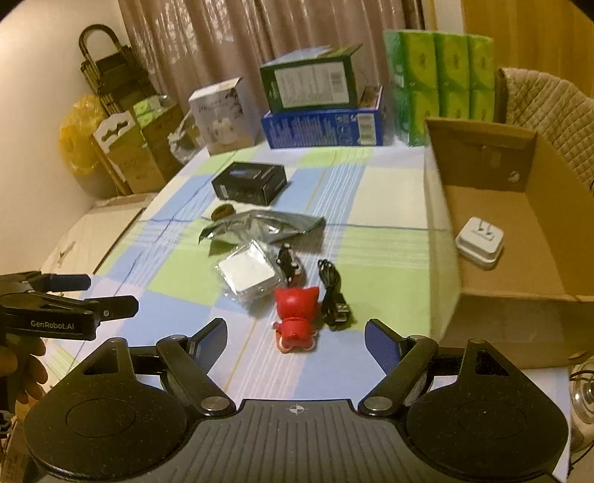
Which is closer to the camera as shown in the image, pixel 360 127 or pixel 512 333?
pixel 512 333

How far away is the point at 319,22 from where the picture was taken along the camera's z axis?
42.71 inches

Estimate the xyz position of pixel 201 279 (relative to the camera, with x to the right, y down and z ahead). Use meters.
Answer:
(-0.142, 0.033, 0.406)

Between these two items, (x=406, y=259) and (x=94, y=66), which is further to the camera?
(x=94, y=66)

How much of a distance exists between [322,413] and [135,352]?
6.4 centimetres

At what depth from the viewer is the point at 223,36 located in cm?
124.0

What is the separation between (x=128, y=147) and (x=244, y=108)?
0.843 m

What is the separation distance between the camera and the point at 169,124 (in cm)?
123.1

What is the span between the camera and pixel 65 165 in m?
1.222

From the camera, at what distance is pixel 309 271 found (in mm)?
376

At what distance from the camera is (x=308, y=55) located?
19.80 inches

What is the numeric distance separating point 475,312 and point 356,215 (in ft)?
0.942

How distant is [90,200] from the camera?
145.0cm

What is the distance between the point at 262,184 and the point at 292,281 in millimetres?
206

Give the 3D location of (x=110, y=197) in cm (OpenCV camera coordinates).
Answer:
(-117.1, -38.5, 144.9)

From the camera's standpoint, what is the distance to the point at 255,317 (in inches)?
13.39

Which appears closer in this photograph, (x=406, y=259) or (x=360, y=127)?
(x=406, y=259)

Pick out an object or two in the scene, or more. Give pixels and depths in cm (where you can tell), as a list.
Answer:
- black USB cable [332, 293]
- quilted chair [549, 104]
- white plug adapter [479, 242]: 30.0 cm
- silver foil pouch [259, 229]: 40.3 cm
- cardboard box [520, 301]: 14.4 cm
